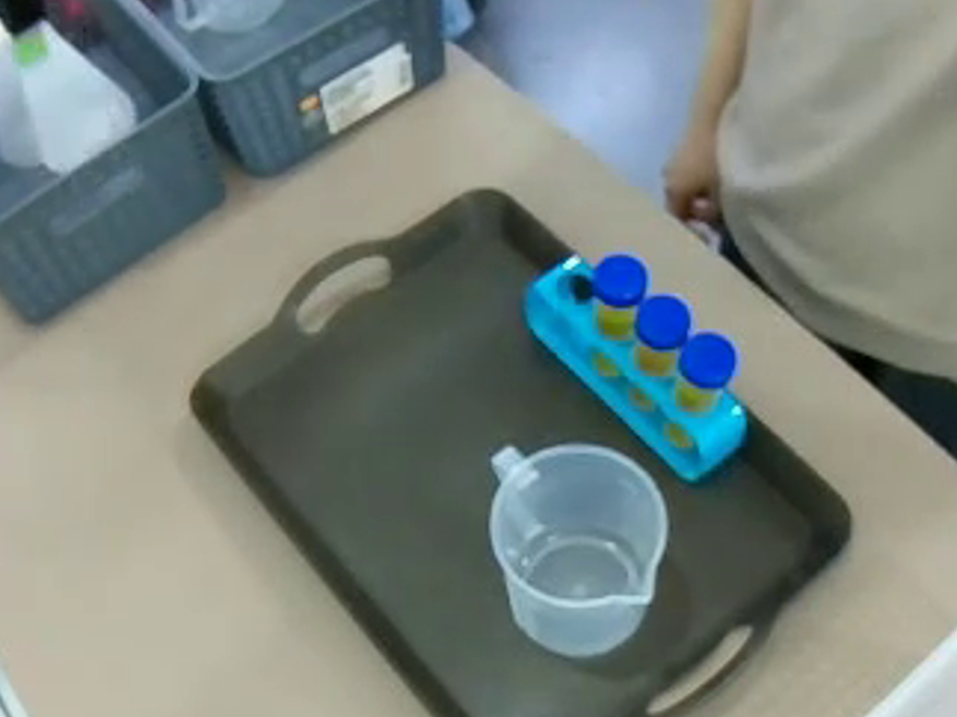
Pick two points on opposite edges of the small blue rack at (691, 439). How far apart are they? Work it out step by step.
Physical size ~ 17.6 cm
Edge pixels: (540, 276), (726, 454)
Apparent size = sqrt((726 - 540)**2 + (454 - 276)**2) = 257 px
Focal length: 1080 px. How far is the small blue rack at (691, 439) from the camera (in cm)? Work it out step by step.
Distance = focal length * physical size / apparent size = 1080 * 17.6 / 257 = 74.0 cm
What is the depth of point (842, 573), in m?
0.68
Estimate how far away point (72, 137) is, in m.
0.77
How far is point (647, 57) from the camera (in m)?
2.14
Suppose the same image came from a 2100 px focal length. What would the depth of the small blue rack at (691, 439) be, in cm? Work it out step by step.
Distance = focal length * physical size / apparent size = 2100 * 17.6 / 257 = 143.8 cm
